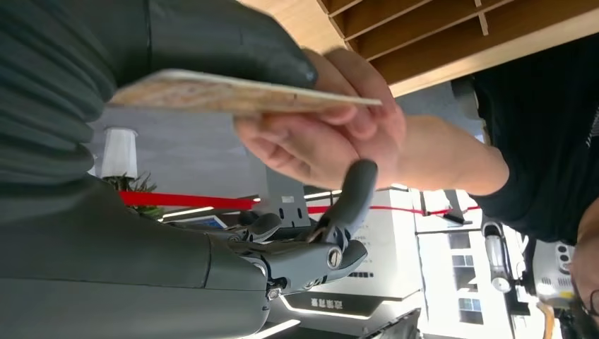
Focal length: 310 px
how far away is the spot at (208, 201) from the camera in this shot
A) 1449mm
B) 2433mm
A
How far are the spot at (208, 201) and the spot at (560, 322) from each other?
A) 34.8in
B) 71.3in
B
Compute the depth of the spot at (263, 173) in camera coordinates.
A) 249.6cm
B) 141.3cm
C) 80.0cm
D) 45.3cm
B
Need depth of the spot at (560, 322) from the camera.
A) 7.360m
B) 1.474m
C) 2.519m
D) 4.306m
B
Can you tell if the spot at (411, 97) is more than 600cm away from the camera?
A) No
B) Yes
A
